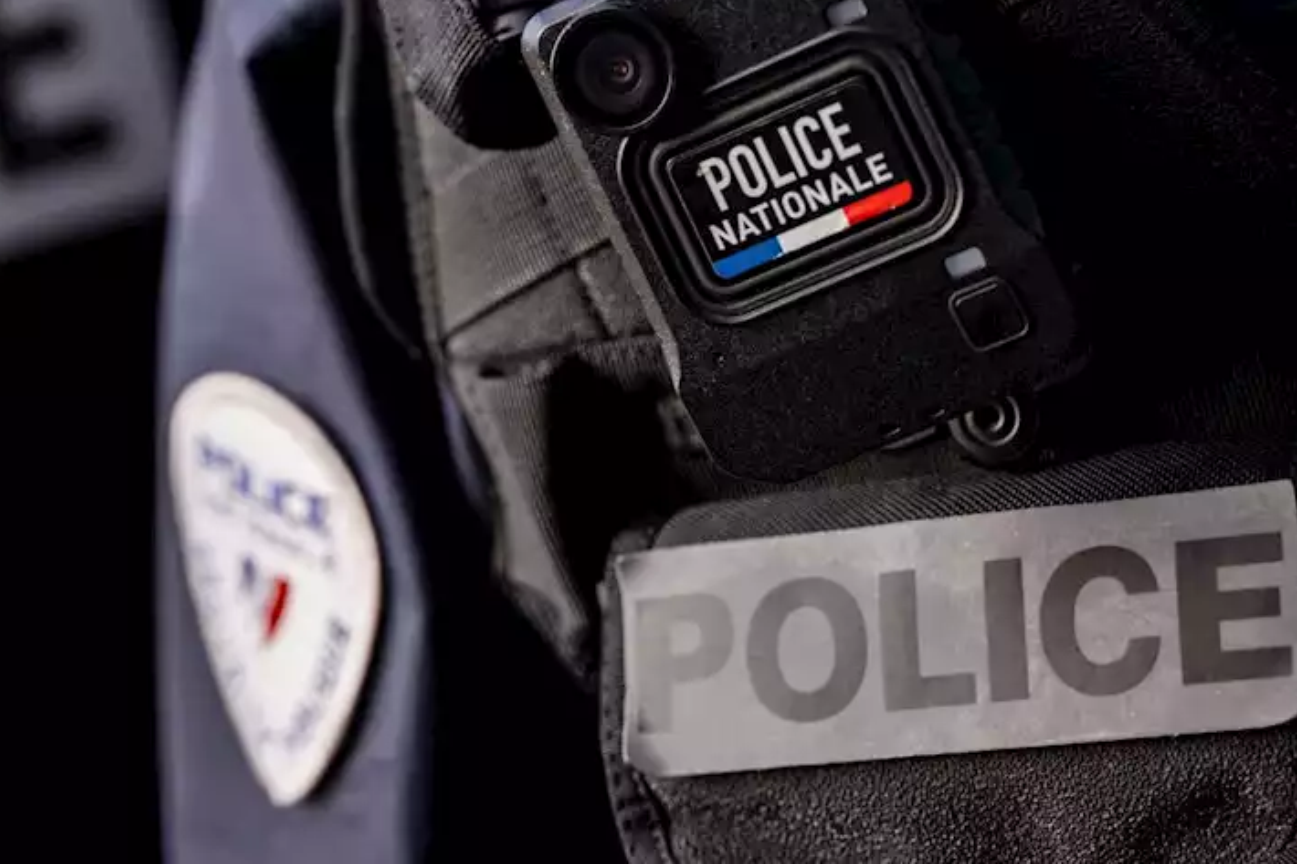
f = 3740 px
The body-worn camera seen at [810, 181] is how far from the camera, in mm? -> About 599 mm.
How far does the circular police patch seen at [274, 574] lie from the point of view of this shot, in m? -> The circular police patch seen at [274, 574] sits about 0.778 m away.
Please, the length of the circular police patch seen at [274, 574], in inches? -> Around 3.4 in, longest side.
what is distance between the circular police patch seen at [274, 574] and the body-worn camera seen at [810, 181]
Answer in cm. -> It's about 21.4 cm.
